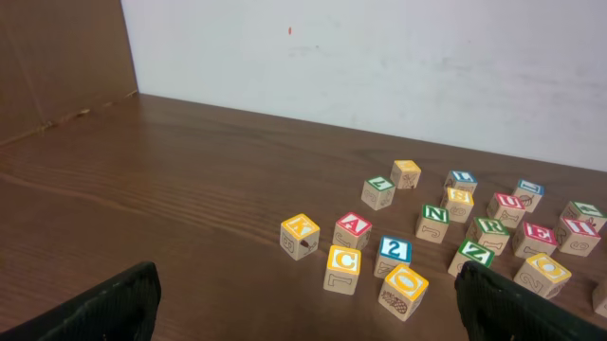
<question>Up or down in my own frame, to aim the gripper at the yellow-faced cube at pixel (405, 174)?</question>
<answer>down</answer>
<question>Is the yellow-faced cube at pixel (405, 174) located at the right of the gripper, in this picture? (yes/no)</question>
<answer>yes</answer>
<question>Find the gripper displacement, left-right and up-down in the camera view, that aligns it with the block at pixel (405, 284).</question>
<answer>right 8.6 cm / down 13.3 cm</answer>
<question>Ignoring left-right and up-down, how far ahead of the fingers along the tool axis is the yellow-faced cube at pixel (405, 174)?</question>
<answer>approx. 31.6 cm</answer>
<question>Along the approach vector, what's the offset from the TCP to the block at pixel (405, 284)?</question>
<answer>approx. 12.4 cm</answer>
